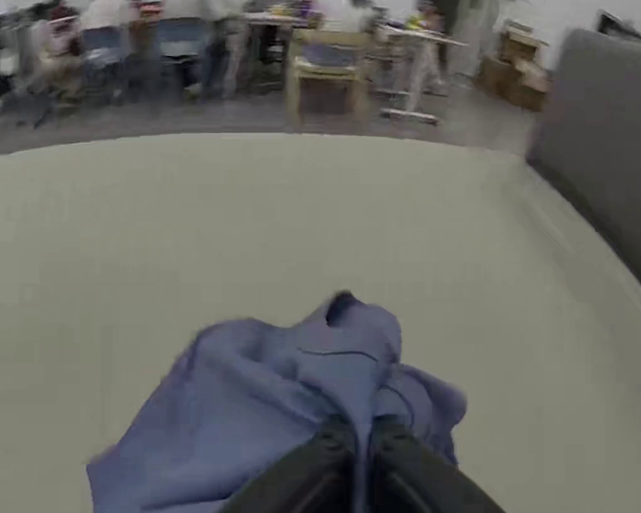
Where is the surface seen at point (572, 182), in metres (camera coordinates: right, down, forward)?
(0.715, -0.218, 0.843)

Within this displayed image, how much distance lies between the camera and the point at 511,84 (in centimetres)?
428.9

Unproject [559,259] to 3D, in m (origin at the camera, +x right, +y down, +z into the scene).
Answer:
(0.524, 0.006, 0.674)

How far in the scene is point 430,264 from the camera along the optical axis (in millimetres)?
639

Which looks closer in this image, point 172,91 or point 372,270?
point 372,270

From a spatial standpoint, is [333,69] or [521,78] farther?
[521,78]

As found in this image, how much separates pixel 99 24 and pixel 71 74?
908mm

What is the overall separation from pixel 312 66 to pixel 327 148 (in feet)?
5.647

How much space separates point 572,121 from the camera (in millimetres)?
824

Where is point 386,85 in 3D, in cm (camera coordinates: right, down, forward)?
(68.9, -190.2, 364.8)

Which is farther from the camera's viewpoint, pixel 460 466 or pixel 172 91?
pixel 172 91

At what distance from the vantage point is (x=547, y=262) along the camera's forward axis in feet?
2.176

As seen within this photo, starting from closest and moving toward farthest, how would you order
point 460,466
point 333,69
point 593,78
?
point 460,466, point 593,78, point 333,69

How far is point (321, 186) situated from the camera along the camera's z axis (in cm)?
84.1

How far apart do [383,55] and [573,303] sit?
324.8cm

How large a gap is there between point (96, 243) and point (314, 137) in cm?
72.2

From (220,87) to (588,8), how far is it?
6756 mm

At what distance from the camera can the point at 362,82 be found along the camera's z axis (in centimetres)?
257.4

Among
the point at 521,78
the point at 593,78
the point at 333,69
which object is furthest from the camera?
the point at 521,78

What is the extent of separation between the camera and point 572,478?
0.323m

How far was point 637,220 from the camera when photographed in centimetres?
61.1

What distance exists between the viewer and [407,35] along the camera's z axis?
245.8 cm

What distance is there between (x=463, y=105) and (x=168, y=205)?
13.477ft
